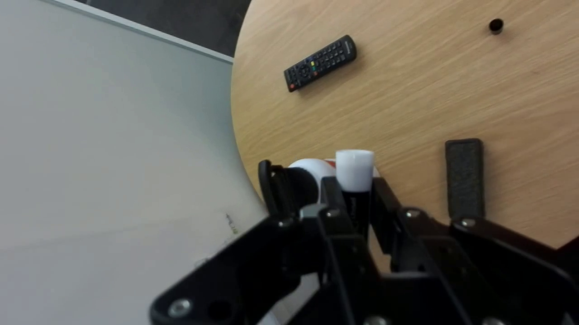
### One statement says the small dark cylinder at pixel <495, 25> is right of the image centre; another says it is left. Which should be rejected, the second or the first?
The second

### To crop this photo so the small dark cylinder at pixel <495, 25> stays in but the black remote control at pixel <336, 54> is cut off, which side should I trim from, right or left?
Left

